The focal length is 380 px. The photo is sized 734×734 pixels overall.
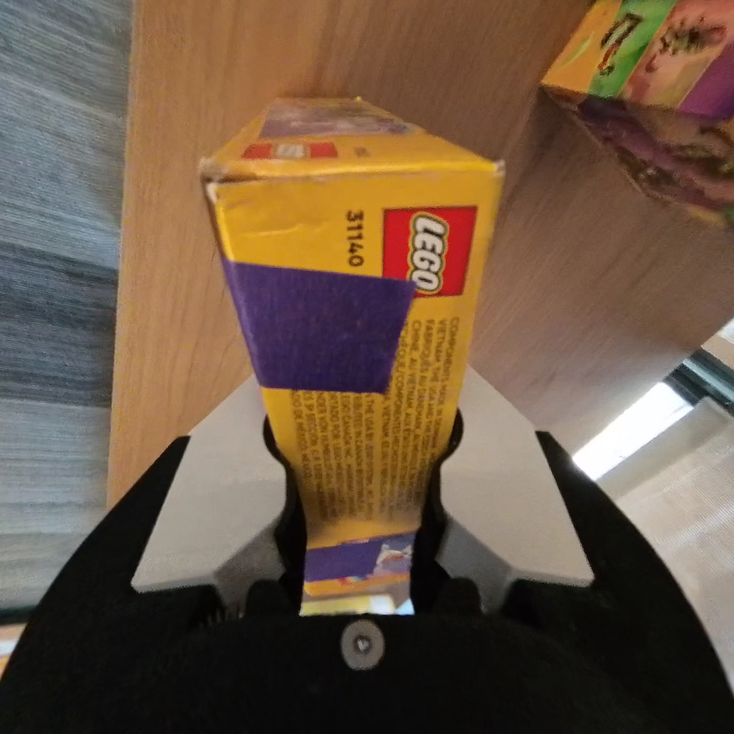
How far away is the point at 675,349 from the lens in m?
0.454

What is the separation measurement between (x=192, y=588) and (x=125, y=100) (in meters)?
0.906

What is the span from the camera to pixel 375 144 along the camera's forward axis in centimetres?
7.0

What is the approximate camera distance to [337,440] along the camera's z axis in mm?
85

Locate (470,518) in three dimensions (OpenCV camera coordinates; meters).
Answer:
(0.020, 0.029, 0.070)

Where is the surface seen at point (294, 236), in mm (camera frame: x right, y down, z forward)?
(-11, -19, 57)

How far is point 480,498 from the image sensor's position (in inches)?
2.91

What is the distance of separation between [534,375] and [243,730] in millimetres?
427

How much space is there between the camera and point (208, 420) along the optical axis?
0.315 ft

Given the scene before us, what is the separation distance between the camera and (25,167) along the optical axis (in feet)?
2.358

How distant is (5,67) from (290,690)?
0.974 metres

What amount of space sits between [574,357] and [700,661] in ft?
1.348

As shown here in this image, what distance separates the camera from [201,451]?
0.282 feet

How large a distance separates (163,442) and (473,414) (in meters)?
0.331

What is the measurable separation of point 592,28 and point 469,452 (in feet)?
0.826

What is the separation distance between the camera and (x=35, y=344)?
932mm

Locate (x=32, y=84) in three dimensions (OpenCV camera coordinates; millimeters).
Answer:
(-560, -468, 655)

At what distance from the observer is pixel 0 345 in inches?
36.05
